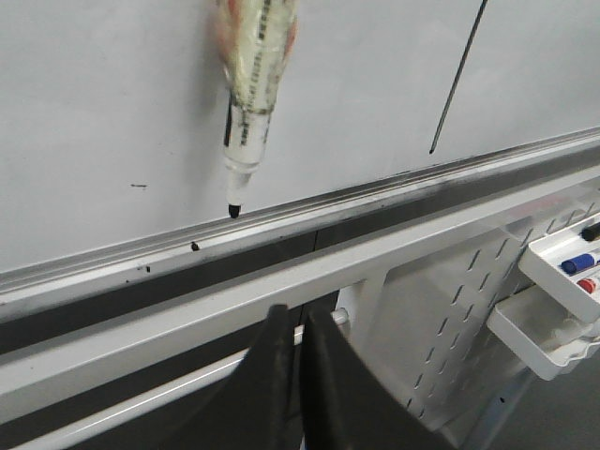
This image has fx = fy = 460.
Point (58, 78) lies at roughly 5 in from the camera.
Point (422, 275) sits 14 in from the camera.
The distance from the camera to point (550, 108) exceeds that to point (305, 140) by 4 in.
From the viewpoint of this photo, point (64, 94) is 6 in away.
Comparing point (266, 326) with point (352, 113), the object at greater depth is point (352, 113).
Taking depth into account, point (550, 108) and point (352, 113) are 7 in apart.
